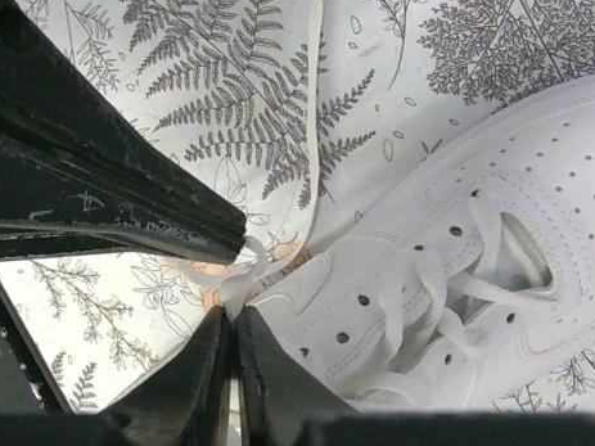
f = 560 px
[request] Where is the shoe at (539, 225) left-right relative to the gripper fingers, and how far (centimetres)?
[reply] 9.9 cm to the right
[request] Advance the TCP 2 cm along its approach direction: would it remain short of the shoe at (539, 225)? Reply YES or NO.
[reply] YES
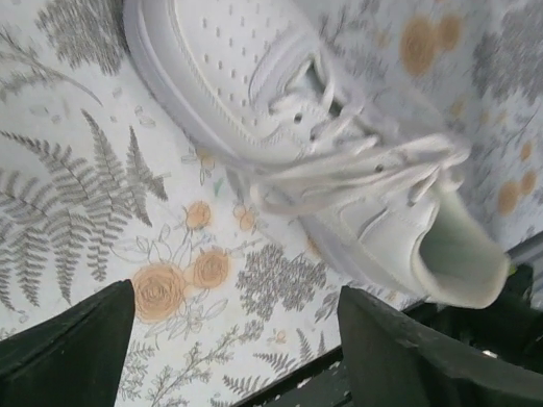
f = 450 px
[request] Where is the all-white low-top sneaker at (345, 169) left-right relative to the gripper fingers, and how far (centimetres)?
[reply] 5.8 cm to the right
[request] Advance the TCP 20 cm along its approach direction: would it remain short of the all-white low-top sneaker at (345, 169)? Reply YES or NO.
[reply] NO
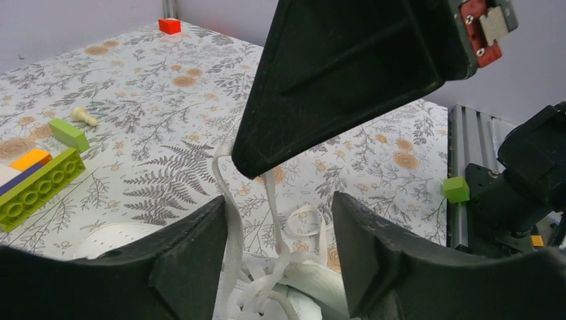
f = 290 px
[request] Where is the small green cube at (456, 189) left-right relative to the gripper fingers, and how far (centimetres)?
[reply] 23.5 cm to the right
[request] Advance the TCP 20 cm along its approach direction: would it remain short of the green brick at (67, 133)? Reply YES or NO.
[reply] NO
